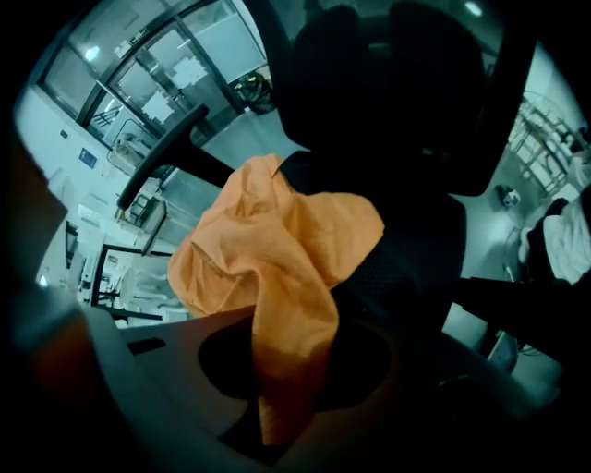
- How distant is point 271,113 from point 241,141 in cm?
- 72 cm
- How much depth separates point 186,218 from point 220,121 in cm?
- 92 cm
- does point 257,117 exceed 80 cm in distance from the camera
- yes
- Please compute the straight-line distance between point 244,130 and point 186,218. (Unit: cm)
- 158 cm
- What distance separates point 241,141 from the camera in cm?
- 162 cm
